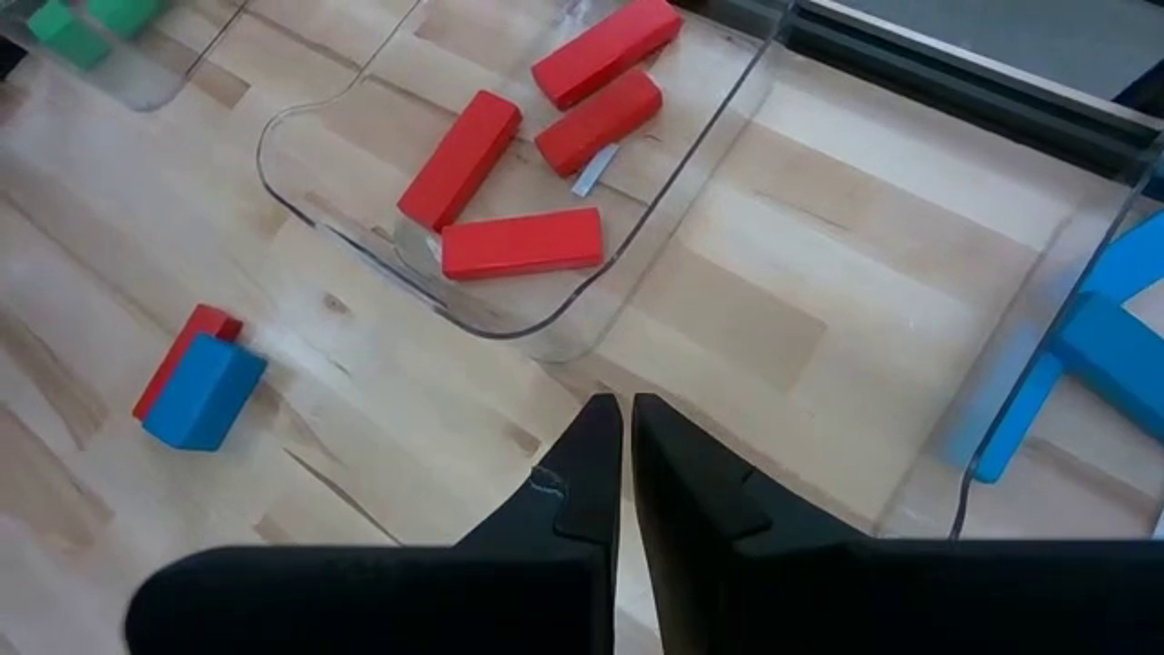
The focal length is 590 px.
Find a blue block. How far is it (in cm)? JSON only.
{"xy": [208, 390], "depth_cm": 32.4}
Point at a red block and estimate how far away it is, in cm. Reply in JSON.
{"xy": [470, 148], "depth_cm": 34.9}
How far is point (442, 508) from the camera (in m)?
0.314
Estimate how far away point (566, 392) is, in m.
0.320
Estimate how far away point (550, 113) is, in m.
0.367
